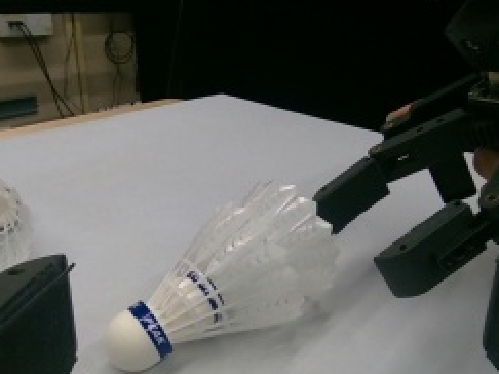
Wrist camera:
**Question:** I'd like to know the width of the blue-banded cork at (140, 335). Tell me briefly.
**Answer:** 27 millimetres, roughly.

